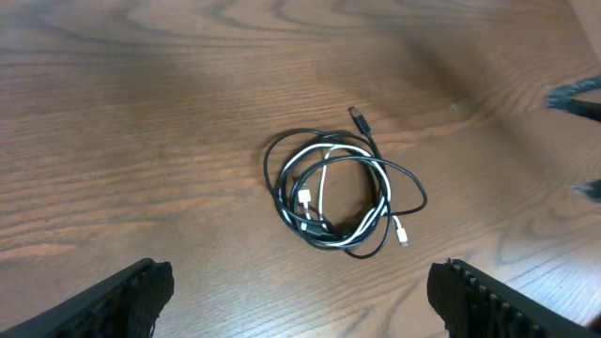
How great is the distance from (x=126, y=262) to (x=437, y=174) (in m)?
0.430

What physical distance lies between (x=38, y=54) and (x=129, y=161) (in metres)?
0.148

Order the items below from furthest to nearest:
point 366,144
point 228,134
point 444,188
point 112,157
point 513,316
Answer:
point 444,188 → point 366,144 → point 228,134 → point 112,157 → point 513,316

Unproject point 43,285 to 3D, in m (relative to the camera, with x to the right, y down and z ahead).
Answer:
(-0.239, 0.108, 0.279)

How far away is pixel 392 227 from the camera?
0.423 meters

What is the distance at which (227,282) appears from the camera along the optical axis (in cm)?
33.4

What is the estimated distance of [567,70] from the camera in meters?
0.676

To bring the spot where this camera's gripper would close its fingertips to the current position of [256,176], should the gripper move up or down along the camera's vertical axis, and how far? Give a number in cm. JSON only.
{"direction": "up", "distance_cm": 2.6}

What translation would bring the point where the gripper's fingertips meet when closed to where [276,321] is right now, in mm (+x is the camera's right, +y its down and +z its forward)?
(-29, 137, 246)

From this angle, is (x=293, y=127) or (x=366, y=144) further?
(x=366, y=144)

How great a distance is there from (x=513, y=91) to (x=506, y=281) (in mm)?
360

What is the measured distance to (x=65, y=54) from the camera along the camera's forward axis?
1.087 ft

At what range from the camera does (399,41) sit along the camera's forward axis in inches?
20.26

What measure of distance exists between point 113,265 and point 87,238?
0.037 meters

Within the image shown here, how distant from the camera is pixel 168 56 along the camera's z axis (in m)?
0.371

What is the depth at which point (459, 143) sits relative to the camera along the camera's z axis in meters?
0.507

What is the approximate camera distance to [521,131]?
57.0cm

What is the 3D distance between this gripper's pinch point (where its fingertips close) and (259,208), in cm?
27.5

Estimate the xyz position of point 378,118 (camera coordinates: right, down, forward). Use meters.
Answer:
(0.114, -0.076, 0.460)

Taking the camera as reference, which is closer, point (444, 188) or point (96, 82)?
point (96, 82)

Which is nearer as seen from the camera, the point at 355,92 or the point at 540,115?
the point at 355,92

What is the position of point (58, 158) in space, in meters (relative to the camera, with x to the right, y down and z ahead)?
(-0.248, -0.011, 0.307)

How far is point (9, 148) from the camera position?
29.5 centimetres

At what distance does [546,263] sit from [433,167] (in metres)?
0.267

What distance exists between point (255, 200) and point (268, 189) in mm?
21

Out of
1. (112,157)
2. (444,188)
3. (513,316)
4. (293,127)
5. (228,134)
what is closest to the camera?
(513,316)

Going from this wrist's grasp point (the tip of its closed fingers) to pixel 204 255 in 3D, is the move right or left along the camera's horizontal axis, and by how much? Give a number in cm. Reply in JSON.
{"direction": "left", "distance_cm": 10.7}
